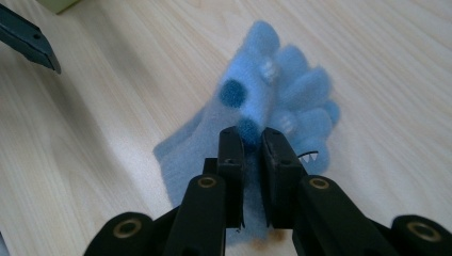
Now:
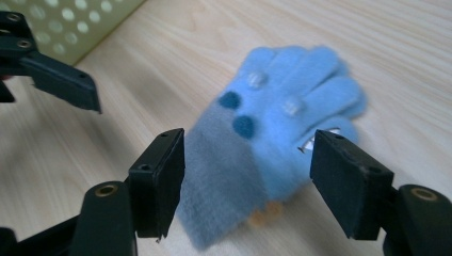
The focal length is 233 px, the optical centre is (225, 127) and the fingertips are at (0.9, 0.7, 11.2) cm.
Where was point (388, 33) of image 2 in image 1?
[370, 59]
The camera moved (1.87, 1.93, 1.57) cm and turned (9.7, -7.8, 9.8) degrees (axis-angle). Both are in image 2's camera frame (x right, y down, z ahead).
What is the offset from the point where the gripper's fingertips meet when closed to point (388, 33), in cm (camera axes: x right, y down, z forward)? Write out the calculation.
Match in image 1: (370, 59)
Lens distortion: small
Corrected for the turn = (370, 59) rotated by (-9.7, 7.8, -9.8) degrees = (398, 68)
Shift in y = 68 - 33 = 35 px
Pixels from centre = 68 - 127 = -59 px
Depth = (focal length * move down - pixels from centre * move ahead) / shift = (233 * 1.93 - (-59) * 1.57) / 35 = (449.69 - (-92.63)) / 35 = 542.32 / 35 = 15.5 cm
Right of the camera ~ 11.0 cm
Down from the camera ~ -6.4 cm
Offset = (right, down, depth) - fingertips = (11.0, -6.4, 15.5) - (0.9, 0.7, 11.2) = (10.1, -7.1, 4.3) cm
Between the fingers? no
